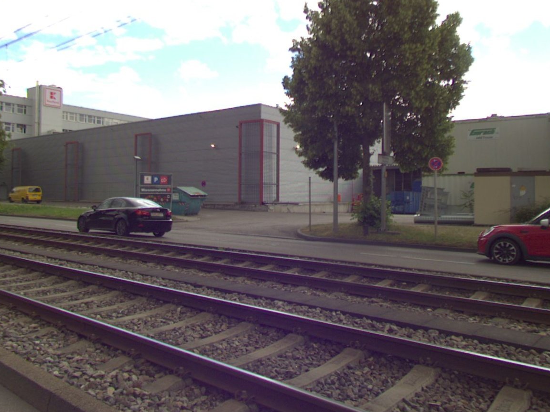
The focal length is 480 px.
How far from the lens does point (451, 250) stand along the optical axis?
1474cm

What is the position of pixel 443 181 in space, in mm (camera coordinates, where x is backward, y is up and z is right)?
(-25579, 1268, 8918)

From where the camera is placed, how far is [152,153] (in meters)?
51.4

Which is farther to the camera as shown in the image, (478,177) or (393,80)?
(478,177)

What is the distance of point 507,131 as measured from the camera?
79.0 feet

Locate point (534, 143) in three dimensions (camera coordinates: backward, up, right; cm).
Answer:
(-2350, 296, 1257)

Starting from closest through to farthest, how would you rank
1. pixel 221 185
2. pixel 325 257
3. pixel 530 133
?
1. pixel 325 257
2. pixel 530 133
3. pixel 221 185

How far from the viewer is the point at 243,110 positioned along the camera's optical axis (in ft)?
144

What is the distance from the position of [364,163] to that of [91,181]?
4699cm

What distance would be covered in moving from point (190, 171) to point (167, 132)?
5459 millimetres

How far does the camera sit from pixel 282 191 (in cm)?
4563

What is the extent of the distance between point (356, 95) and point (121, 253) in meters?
10.2

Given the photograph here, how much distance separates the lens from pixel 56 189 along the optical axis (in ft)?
206

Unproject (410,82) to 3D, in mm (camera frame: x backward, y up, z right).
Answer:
(-16793, 4224, 4754)

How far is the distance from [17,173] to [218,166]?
39.3 m

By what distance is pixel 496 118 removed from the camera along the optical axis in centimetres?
2426

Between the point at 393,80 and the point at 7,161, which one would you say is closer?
the point at 393,80

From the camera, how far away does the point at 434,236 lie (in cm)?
1610

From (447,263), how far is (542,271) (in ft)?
5.86

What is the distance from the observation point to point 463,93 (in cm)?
1774

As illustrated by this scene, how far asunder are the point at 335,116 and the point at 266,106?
23697 mm

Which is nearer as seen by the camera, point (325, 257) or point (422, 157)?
point (325, 257)

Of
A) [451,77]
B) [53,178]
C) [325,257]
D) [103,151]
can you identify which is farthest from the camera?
[53,178]
